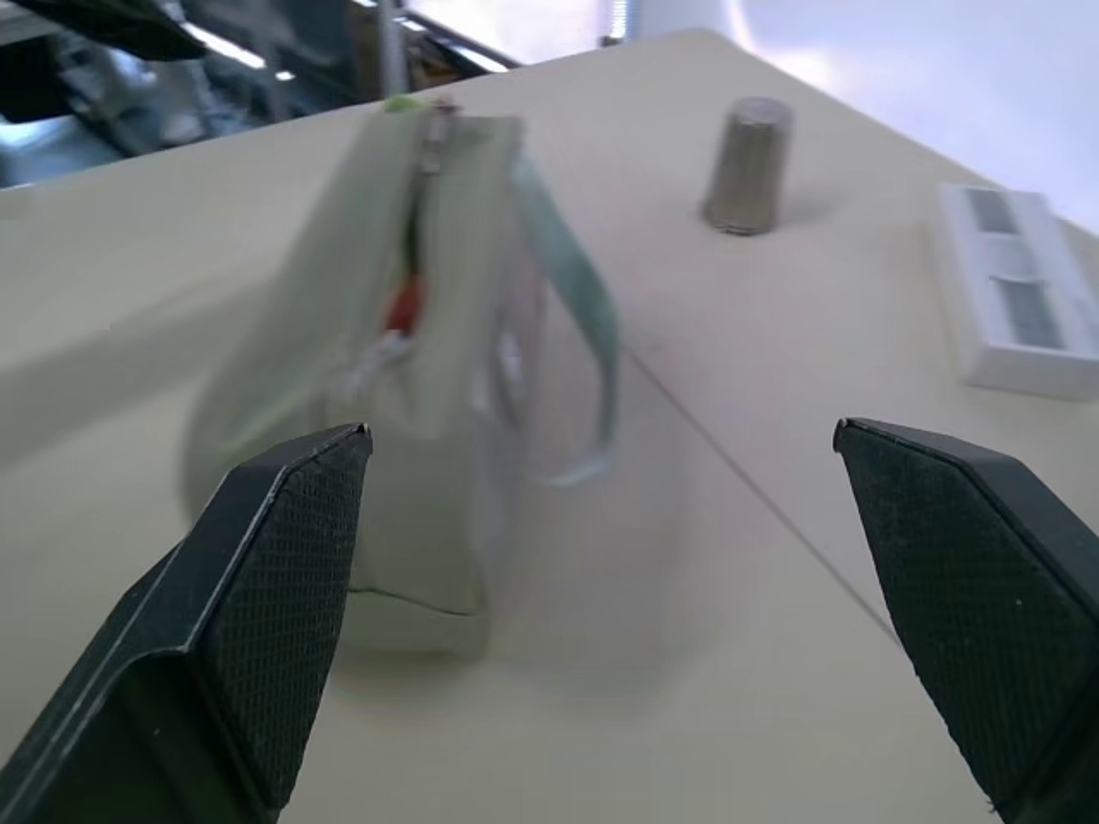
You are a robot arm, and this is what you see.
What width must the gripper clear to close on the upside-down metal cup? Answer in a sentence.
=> Width-wise, the upside-down metal cup comes in at 48 millimetres.
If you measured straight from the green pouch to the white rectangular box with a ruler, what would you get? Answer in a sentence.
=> The straight-line distance between the green pouch and the white rectangular box is 408 millimetres.
